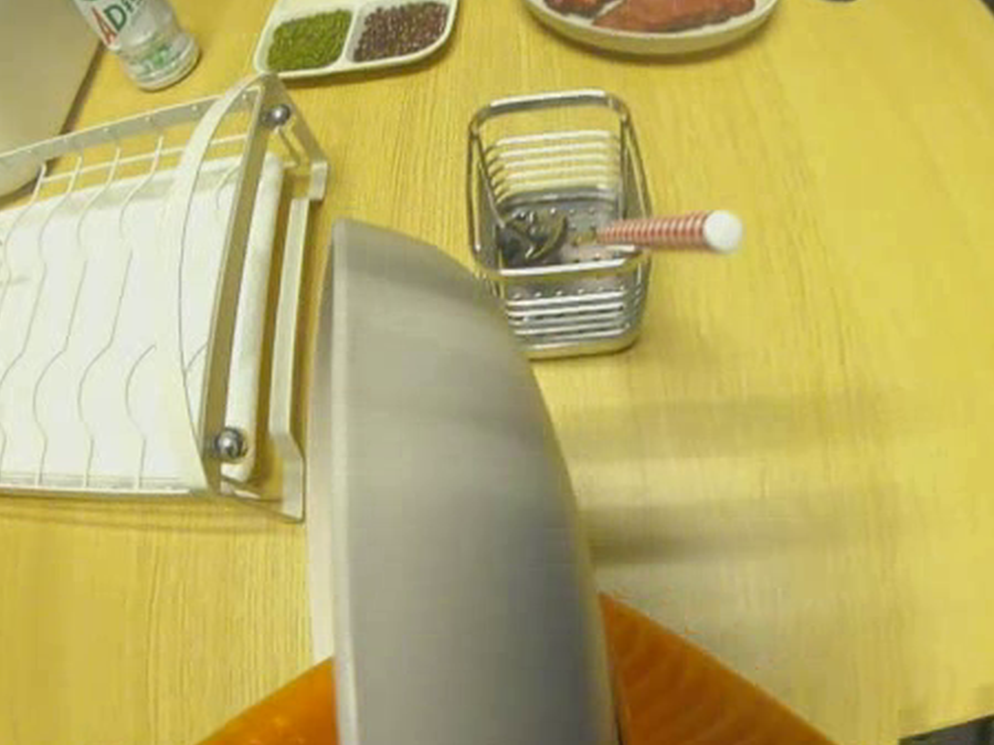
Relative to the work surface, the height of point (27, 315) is 2.1 centimetres.
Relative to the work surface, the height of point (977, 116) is 0.0 centimetres.
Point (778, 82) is 0.0 centimetres above the work surface.
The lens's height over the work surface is 32.7 centimetres.
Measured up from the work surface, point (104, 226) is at 2.5 centimetres.
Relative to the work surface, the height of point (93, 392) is 1.5 centimetres.
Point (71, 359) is 1.7 centimetres above the work surface.
